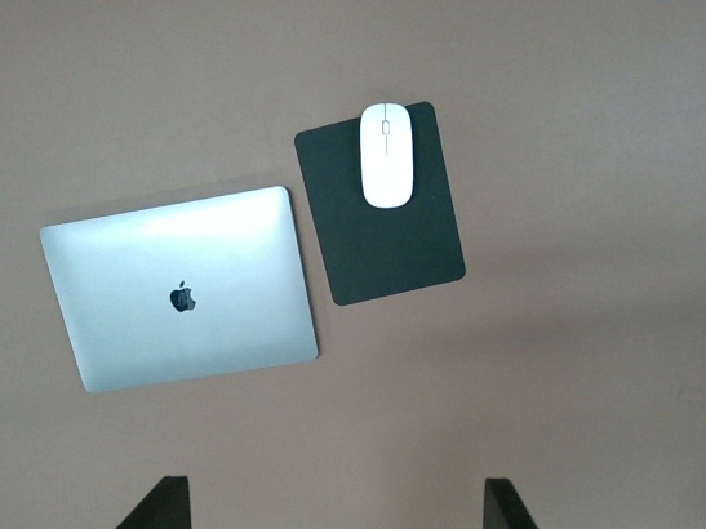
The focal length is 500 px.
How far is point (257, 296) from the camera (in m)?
0.606
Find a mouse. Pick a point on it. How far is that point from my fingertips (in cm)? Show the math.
Where the fingertips would meet: at (336, 504), depth ≈ 16.4 cm
Mouse: at (385, 121), depth ≈ 54.6 cm
Ahead = object depth - fingertip depth = 54.6 - 16.4 = 38.2 cm
Right of the fingertips ≈ 2.9 cm
Down from the fingertips ≈ -27.4 cm
Distance = sqrt(ahead^2 + right^2 + down^2) = sqrt(38.2^2 + 2.9^2 + (-27.4)^2) = 47.1 cm
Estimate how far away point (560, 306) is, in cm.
61.4
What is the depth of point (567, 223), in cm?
59.3
